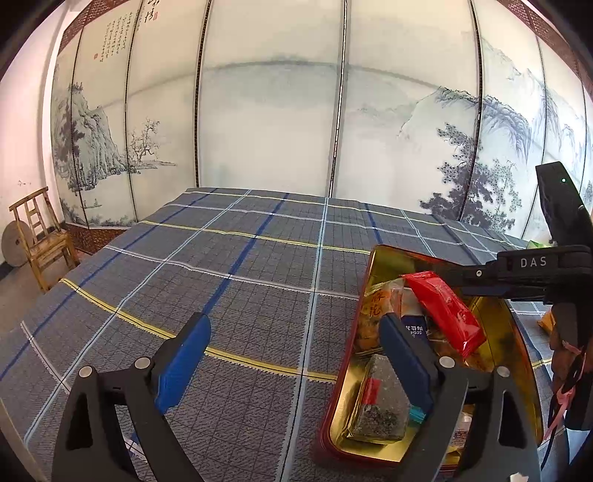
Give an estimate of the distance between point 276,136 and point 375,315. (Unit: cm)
around 66.7 cm
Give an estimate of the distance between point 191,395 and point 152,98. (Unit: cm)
around 106.2 cm
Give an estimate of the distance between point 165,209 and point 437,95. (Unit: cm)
around 87.0 cm
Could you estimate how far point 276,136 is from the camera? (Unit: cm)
around 67.5 cm
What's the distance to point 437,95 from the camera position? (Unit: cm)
around 49.9 cm
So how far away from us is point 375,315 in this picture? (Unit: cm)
around 18.3 cm
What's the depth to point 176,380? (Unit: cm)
around 6.4 cm
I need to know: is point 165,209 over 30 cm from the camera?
yes
